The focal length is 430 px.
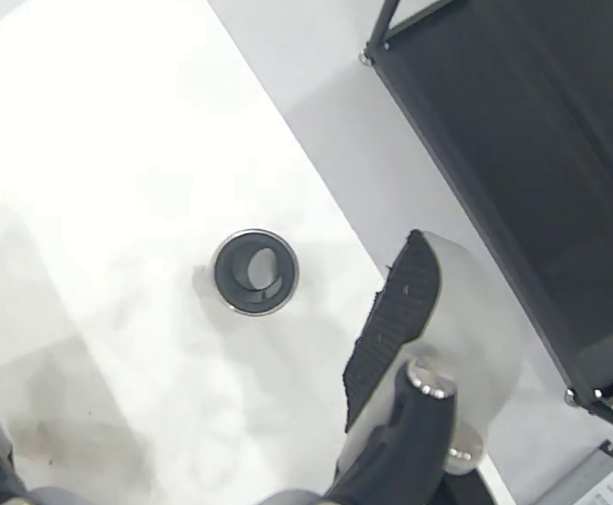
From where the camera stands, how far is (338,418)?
32.8 centimetres

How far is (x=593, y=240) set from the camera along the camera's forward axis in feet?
3.03

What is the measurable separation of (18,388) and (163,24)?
319 millimetres

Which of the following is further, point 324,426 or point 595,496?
point 595,496

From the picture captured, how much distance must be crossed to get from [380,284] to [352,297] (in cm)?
2.1

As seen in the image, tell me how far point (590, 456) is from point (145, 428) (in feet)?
3.19

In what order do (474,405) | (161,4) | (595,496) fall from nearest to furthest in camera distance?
(474,405) < (161,4) < (595,496)

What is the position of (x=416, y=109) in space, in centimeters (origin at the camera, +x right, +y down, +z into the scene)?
(22.5, -29.9, 95.9)

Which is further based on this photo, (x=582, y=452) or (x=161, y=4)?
(x=582, y=452)

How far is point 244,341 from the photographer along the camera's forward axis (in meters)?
0.32

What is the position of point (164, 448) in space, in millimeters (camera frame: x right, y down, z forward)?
(-109, 154, 317)

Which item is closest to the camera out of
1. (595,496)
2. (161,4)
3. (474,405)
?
(474,405)

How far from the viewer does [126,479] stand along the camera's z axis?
0.32 m

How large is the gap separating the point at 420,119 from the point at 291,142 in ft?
2.33

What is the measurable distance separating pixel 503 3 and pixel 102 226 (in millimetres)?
549

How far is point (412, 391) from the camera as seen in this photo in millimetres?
77

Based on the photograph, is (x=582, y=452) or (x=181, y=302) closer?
(x=181, y=302)

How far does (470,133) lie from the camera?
3.119 ft

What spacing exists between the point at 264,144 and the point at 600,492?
0.95 metres

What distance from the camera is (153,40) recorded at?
309 millimetres

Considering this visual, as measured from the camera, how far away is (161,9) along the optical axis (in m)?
0.31

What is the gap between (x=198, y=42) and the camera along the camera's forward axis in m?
0.31

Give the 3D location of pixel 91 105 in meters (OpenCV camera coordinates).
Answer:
(-0.169, -0.118, 0.306)
